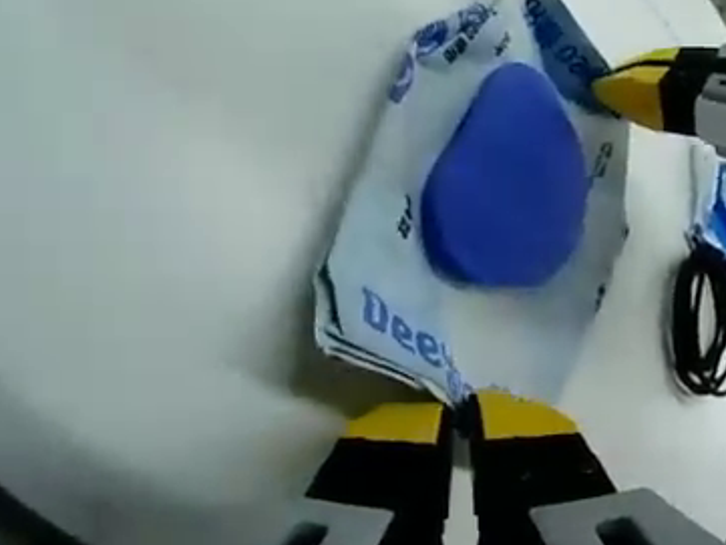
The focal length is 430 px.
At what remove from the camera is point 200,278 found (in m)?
0.114

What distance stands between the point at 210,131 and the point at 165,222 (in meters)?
0.031

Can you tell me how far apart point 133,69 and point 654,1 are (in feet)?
1.780

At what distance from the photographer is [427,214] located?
140 mm

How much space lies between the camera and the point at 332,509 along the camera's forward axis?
67 millimetres

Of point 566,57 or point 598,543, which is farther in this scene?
point 566,57

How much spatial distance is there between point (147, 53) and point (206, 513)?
13.7cm

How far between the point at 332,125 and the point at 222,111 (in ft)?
0.125

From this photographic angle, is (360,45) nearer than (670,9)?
Yes

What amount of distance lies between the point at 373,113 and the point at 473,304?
3.01 inches

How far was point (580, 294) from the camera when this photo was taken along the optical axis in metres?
0.166

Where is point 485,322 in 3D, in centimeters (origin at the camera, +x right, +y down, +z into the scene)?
(4.2, 1.8, 14.6)

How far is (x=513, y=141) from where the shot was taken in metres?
0.159

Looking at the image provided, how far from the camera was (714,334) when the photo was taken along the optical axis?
0.239 meters

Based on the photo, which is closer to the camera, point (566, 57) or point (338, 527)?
point (338, 527)

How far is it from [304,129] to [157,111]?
49 mm

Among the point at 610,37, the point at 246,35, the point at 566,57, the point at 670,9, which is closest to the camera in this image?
the point at 246,35

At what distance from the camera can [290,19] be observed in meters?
0.136

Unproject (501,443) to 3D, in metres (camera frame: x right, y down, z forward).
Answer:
(0.028, 0.038, 0.084)

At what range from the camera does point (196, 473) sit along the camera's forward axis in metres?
0.104

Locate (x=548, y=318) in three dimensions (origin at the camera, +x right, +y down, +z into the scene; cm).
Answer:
(7.2, 2.0, 15.7)

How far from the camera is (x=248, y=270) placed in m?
0.120

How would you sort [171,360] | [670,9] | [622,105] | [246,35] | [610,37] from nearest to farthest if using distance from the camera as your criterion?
[171,360] < [246,35] < [622,105] < [610,37] < [670,9]
